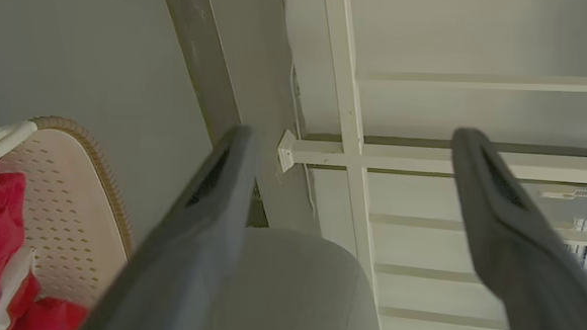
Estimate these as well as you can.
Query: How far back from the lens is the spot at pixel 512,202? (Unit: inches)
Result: 3.2 in
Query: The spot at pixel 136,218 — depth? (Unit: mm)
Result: 759 mm
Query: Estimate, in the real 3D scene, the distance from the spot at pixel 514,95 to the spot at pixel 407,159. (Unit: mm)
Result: 316 mm
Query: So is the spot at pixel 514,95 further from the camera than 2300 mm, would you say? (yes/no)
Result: no
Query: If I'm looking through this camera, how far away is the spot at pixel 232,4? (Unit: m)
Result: 0.829 m
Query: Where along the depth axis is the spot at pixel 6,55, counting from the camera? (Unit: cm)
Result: 52.7 cm
